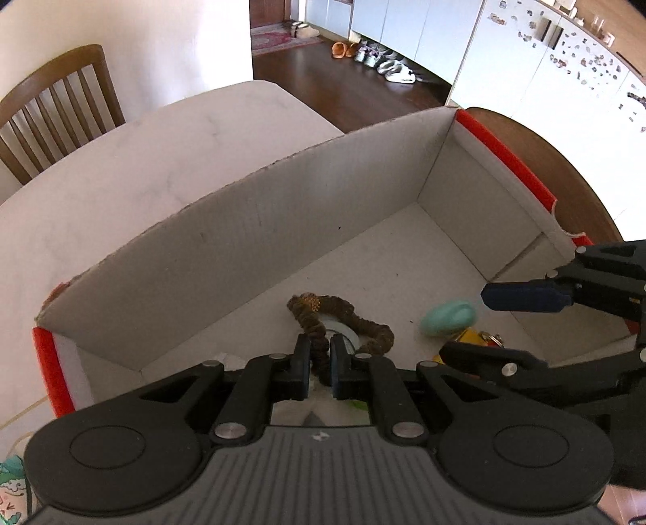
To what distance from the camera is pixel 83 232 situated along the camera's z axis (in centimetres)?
23.3

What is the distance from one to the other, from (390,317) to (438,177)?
11.7cm

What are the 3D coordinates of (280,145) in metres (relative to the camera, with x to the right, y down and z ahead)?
(-0.040, -0.128, 0.295)

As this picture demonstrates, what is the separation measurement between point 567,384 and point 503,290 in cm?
8.3

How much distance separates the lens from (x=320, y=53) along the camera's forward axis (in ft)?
6.309

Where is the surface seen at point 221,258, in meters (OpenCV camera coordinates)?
(-0.052, -0.005, 0.154)

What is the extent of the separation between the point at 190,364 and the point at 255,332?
0.052 meters

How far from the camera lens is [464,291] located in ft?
0.749

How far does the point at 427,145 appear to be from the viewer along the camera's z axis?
191mm

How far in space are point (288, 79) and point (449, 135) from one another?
1902 millimetres

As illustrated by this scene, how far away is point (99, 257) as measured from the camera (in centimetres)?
22.3

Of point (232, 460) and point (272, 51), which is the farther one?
point (272, 51)

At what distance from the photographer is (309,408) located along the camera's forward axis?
0.171 m

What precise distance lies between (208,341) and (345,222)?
0.421 ft

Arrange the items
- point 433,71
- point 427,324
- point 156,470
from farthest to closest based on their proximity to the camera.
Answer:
point 433,71 → point 427,324 → point 156,470

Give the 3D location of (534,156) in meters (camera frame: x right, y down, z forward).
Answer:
(0.303, -0.157, 0.324)

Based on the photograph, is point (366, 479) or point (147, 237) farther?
point (147, 237)

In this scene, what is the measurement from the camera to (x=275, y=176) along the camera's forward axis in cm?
13.5

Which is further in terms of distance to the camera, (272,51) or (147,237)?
(272,51)

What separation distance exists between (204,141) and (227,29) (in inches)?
34.93

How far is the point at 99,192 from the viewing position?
25.5 cm

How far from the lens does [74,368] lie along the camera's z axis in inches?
3.90

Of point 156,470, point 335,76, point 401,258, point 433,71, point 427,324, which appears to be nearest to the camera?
point 156,470
